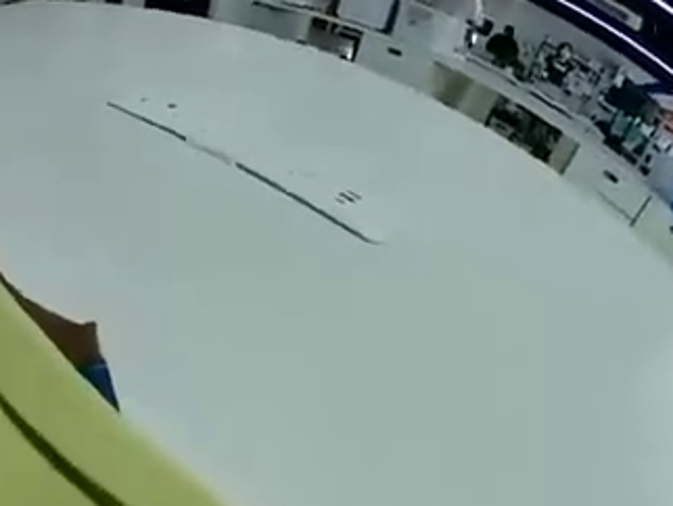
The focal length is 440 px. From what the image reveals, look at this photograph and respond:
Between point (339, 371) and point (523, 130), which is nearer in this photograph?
point (339, 371)

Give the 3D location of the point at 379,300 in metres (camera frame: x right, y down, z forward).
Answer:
(0.024, 0.025, 0.241)

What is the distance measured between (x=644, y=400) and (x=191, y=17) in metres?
1.066

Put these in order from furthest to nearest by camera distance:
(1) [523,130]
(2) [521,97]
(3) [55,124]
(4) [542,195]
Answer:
(1) [523,130] > (2) [521,97] > (4) [542,195] > (3) [55,124]

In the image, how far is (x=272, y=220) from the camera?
27.1 cm

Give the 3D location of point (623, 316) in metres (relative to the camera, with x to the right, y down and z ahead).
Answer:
(0.275, 0.041, 0.355)

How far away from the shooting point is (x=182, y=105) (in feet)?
1.295

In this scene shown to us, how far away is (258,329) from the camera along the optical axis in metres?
0.196

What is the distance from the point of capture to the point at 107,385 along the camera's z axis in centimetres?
14.2

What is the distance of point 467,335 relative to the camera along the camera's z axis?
0.242 metres

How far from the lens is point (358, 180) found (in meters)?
0.355

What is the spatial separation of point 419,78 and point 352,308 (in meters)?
2.048

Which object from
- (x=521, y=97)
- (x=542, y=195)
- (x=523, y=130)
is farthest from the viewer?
(x=523, y=130)

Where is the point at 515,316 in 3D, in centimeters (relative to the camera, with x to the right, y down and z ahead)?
(12.0, 3.7, 27.7)

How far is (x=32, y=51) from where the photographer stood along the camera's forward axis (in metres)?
0.506

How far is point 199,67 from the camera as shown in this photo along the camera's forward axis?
51.7 centimetres

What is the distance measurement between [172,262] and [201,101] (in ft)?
0.854

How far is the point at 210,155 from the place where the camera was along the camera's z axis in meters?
0.320

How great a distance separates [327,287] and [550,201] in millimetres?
412

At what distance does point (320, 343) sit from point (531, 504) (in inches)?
4.97

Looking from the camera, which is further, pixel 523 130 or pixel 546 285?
pixel 523 130

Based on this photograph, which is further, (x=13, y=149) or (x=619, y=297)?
(x=619, y=297)

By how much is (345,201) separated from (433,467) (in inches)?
7.86
